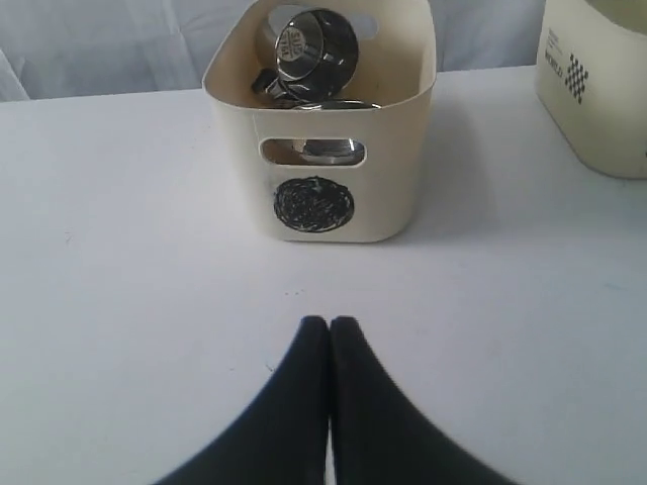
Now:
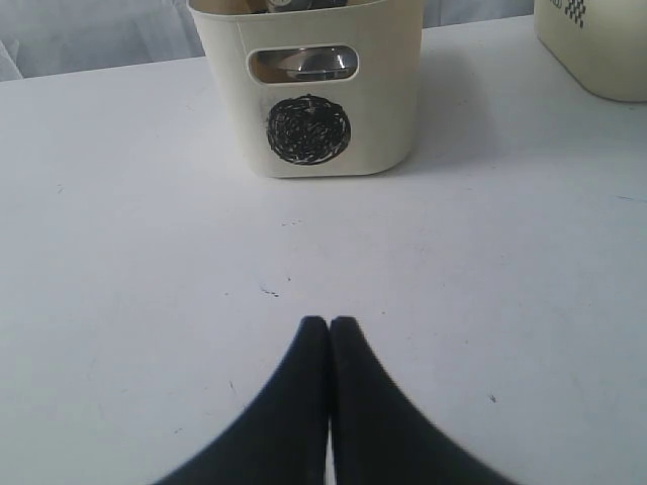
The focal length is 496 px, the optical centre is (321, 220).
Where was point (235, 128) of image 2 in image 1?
[243, 195]
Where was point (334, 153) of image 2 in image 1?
[337, 224]
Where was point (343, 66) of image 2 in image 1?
[351, 151]
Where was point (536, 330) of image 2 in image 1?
[520, 432]
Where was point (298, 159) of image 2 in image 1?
[303, 227]
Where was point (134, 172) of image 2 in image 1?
[142, 222]
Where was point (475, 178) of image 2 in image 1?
[471, 254]
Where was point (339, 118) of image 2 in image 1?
[344, 197]
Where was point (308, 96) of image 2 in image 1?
[316, 177]
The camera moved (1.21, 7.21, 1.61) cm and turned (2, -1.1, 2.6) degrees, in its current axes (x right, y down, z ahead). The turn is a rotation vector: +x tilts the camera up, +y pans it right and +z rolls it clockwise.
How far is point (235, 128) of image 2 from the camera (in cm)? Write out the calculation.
Same point in image 1: (243, 195)
Lens distortion: small
With the camera's turn undone = (243, 195) rotated by (-2, 1.1, -2.6) degrees = (252, 216)
Shift in y = 216 - 128 = 88 px
Pixels from centre = 216 - 220 = -4 px
Depth = (focal length * move down - pixels from centre * move ahead) / shift = (496 * 7.21 - (-4) * 1.61) / 88 = (3576.16 - (-6.44)) / 88 = 3582.6 / 88 = 40.7 cm
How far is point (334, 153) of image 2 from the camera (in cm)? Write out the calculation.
Same point in image 1: (337, 224)
Lens distortion: small
With the camera's turn undone = (337, 224) rotated by (-2, 1.1, -2.6) degrees = (347, 240)
Shift in y = 240 - 153 = 87 px
Pixels from centre = 240 - 220 = 20 px
Depth = (focal length * move down - pixels from centre * move ahead) / shift = (496 * 7.21 - 20 * 1.61) / 87 = (3576.16 - 32.2) / 87 = 3543.96 / 87 = 40.7 cm
